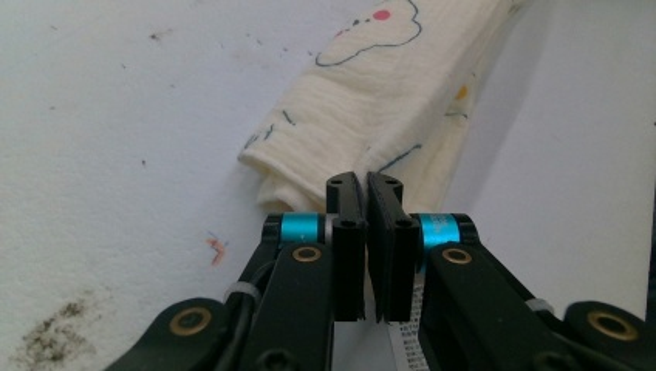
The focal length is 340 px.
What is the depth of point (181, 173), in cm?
14.4
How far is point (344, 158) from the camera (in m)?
0.12
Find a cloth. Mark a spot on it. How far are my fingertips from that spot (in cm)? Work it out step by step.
Where the fingertips would meet: at (356, 207), depth ≈ 11.4 cm
Cloth: at (370, 115), depth ≈ 13.4 cm
Forward = object depth - fingertip depth = 13.4 - 11.4 = 2.0 cm
Right of the fingertips ≈ 0.7 cm
Down from the fingertips ≈ -3.6 cm
Total distance = sqrt(forward^2 + right^2 + down^2) = sqrt(2.0^2 + 0.7^2 + (-3.6)^2) = 4.2 cm
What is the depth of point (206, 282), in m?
0.12
